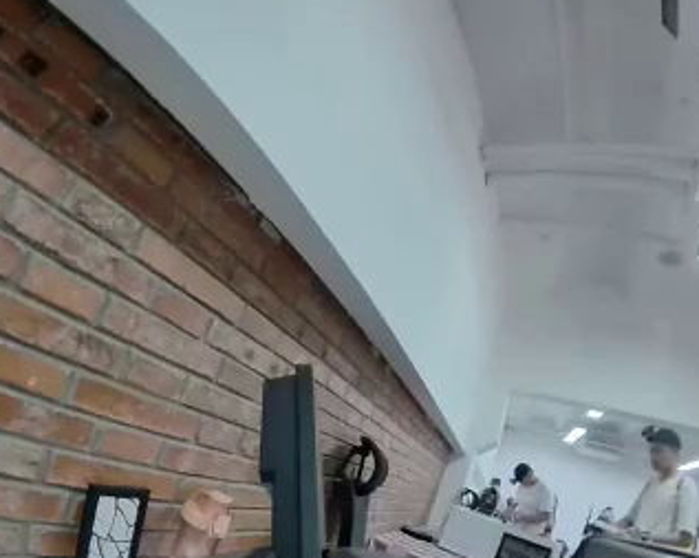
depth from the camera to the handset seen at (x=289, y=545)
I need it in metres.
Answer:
The depth is 0.082 metres.
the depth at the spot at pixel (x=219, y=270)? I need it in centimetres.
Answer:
56.9 centimetres, roughly.
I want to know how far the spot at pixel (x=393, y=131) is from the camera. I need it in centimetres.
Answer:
Its depth is about 85.9 centimetres.
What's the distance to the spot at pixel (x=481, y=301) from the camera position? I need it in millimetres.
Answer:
Around 2049 millimetres.
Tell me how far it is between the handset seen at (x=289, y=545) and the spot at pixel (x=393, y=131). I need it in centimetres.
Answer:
Close to 91.1 centimetres.
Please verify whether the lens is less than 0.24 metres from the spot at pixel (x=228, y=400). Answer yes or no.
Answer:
no
